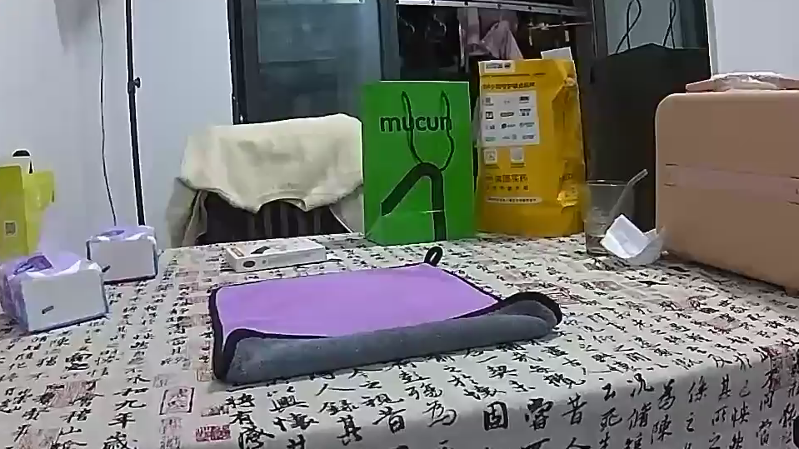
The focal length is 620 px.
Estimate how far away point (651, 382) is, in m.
0.410
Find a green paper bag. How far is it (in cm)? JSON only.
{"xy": [415, 123], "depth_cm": 96.6}
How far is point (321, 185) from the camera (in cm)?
180.3
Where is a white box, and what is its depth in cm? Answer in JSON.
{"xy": [123, 251], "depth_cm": 81.5}
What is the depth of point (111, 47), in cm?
190.4
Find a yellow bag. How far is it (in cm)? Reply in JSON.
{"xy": [530, 134], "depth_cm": 97.9}
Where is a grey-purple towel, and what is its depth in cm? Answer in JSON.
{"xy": [410, 300], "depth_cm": 63.8}
